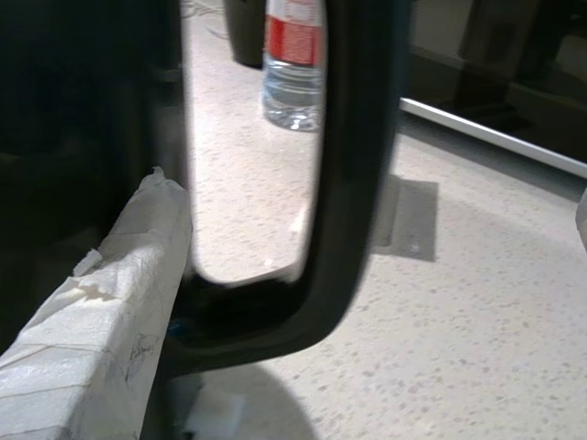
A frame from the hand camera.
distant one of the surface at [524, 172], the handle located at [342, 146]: The surface at [524, 172].
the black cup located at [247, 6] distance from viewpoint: 0.573 meters.
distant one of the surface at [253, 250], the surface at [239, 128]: The surface at [239, 128].
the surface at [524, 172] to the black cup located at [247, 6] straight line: 0.345 meters.
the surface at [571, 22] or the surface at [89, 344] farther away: The surface at [571, 22].
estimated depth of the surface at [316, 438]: 0.224 meters.
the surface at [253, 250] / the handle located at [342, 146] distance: 0.217 meters.
